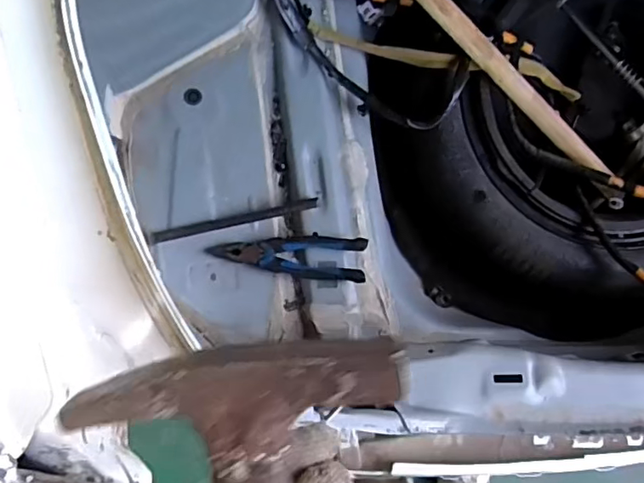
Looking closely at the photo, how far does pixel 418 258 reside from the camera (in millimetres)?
803

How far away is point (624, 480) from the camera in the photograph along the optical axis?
3.912 feet

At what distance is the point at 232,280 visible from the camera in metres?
0.724

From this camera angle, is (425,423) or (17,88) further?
(425,423)

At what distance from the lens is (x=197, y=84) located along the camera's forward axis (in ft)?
2.459

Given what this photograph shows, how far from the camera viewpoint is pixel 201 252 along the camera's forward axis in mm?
728

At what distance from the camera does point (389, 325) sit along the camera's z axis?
71.8 cm

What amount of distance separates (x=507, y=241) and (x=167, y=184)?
456 mm

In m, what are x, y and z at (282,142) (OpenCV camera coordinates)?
(-0.052, -0.132, 0.748)

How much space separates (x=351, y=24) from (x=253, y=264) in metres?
0.379

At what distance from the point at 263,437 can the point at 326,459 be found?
0.110 meters

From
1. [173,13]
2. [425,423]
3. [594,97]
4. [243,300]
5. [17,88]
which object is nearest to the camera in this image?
[17,88]

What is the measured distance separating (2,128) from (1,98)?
0.46 inches

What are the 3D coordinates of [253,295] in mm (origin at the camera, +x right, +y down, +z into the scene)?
(-87, 71, 722)

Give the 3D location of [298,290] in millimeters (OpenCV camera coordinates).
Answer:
(-30, 65, 722)

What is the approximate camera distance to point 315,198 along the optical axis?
0.717 metres

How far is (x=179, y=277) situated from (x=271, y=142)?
215 millimetres

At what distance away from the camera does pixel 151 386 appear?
15.4 cm

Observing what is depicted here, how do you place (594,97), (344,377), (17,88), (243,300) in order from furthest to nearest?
(594,97) > (243,300) > (17,88) > (344,377)

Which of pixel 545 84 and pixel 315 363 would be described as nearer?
pixel 315 363

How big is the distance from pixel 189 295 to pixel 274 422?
0.589 metres

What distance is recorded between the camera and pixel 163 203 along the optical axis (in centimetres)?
73.2

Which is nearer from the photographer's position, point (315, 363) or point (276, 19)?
point (315, 363)
